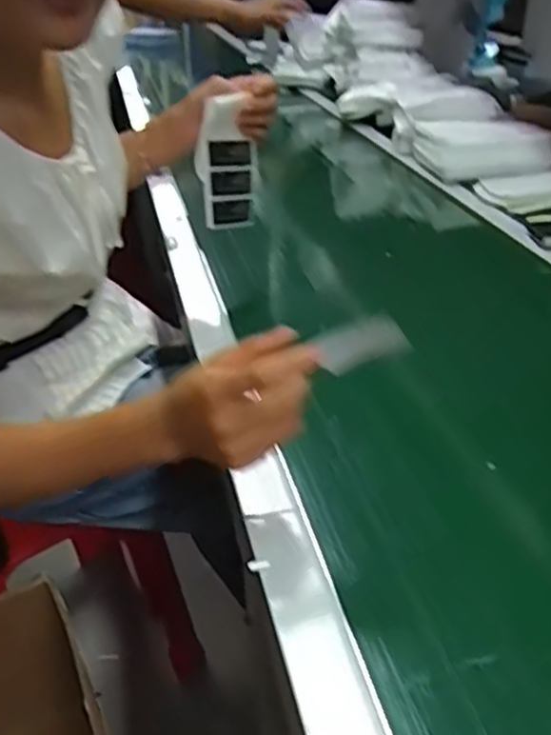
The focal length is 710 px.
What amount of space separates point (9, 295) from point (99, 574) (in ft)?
2.905

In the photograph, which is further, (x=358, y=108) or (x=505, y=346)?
(x=358, y=108)

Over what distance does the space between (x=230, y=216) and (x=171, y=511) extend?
1.299ft

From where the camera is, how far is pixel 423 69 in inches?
61.38

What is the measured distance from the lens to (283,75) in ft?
6.270

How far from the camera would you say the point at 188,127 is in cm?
90.7

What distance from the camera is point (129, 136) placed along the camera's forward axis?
936 millimetres

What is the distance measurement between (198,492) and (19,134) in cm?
47.2

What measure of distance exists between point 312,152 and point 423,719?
2.121 metres

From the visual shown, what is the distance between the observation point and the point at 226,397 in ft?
1.480

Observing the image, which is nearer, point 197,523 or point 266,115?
point 266,115

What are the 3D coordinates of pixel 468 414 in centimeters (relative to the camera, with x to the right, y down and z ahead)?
(31.6, 7.8, 113.9)

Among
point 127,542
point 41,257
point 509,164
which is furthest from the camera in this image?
point 127,542

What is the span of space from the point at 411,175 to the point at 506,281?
0.871 ft

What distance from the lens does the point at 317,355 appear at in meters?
0.439

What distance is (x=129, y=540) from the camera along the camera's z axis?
5.031ft

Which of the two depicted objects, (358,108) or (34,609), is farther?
(358,108)

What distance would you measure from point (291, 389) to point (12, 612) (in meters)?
0.467

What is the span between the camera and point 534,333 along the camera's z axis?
3.529 feet

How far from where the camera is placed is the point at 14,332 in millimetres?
826

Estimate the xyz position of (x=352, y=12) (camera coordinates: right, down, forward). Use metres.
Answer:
(0.167, -0.754, 1.578)

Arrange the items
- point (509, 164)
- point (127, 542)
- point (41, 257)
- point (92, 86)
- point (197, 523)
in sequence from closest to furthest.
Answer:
point (41, 257), point (92, 86), point (197, 523), point (509, 164), point (127, 542)

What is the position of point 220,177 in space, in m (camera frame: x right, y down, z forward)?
(-0.063, -0.218, 0.843)
